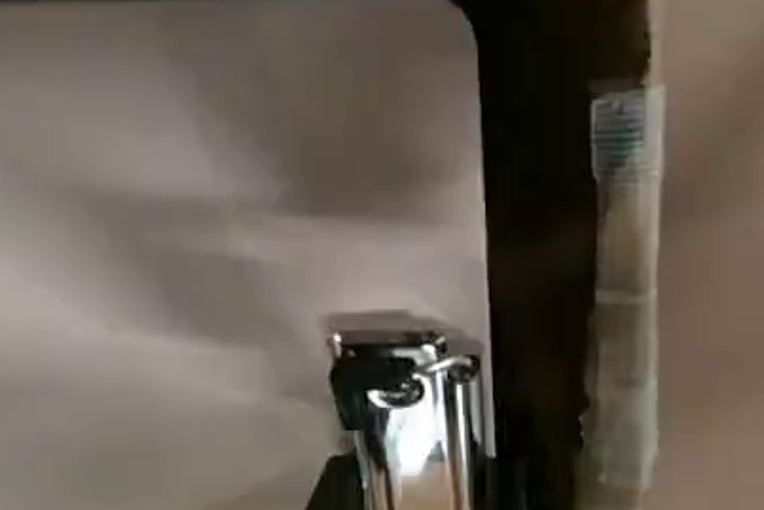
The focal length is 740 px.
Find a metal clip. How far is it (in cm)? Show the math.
Location: (410, 395)
Edge pixels: (365, 491), (485, 471)
Apparent size = sqrt((485 - 365)**2 + (491 - 471)**2) = 122 px
Physical size ~ 2.3 cm
Distance = focal length * physical size / apparent size = 740 * 2.3 / 122 = 14.0 cm
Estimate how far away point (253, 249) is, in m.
0.145
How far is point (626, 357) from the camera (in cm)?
14.8
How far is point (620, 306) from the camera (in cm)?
14.6
